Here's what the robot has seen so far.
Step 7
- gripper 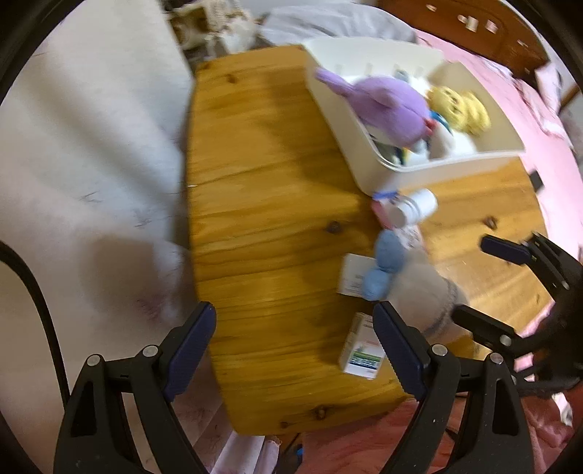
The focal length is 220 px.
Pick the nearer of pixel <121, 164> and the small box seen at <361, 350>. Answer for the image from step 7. small box seen at <361, 350>
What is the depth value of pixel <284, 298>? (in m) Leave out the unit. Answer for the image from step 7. 0.227
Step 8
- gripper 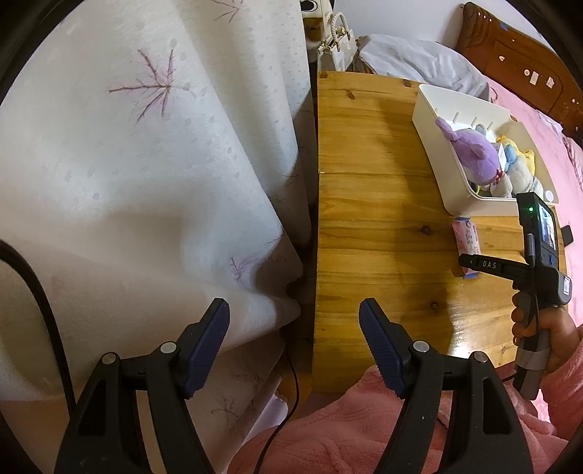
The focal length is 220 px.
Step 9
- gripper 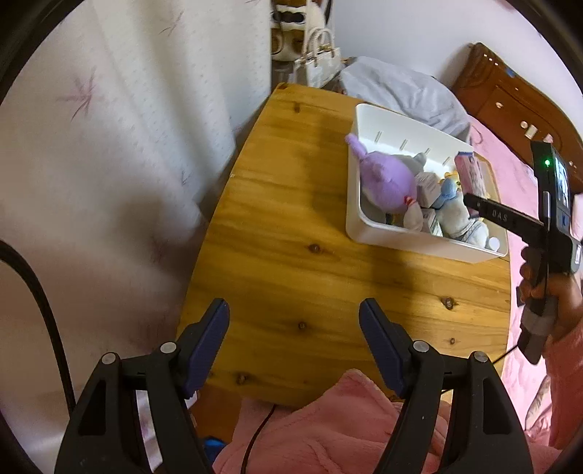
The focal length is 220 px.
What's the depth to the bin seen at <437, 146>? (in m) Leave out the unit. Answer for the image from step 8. 0.263
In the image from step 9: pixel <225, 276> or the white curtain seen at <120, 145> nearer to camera white curtain seen at <120, 145>
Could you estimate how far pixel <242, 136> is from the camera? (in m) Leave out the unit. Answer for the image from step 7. 0.270
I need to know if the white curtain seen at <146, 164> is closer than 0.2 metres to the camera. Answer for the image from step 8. yes
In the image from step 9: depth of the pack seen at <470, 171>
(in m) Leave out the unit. 0.205
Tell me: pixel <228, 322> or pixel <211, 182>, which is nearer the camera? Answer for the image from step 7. pixel <228, 322>
